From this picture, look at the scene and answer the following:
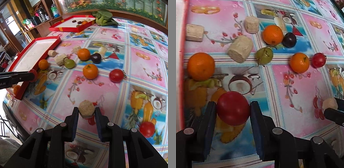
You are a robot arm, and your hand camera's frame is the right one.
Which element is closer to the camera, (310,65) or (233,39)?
(233,39)

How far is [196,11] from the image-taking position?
7.75 inches

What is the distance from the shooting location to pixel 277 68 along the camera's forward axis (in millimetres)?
224

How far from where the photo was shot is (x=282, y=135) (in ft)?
0.261

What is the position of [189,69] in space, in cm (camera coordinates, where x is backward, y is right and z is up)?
(-14.2, -8.2, 1.5)

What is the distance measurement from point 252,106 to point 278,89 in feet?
0.342

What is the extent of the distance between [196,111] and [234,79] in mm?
68

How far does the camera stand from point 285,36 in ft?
0.771

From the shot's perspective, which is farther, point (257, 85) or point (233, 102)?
point (257, 85)

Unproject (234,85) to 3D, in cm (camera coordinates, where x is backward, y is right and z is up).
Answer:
(-18.4, -3.5, -0.2)

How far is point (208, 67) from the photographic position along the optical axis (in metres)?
0.151

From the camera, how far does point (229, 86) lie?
0.180 m

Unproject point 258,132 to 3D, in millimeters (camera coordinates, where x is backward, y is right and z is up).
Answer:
(-85, 0, -31)

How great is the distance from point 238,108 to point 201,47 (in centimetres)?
12.2

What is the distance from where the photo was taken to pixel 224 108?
111 mm

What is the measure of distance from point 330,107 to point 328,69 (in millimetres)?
127

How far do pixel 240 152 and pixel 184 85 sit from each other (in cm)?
11.2

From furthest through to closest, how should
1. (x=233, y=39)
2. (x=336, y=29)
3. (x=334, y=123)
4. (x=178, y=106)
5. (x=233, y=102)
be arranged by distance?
1. (x=336, y=29)
2. (x=334, y=123)
3. (x=233, y=39)
4. (x=178, y=106)
5. (x=233, y=102)

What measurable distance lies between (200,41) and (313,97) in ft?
0.706

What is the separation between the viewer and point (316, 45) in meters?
0.299

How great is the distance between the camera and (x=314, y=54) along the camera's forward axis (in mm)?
258

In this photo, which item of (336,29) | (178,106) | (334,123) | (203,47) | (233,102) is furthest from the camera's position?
(336,29)

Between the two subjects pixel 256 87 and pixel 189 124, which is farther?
pixel 256 87
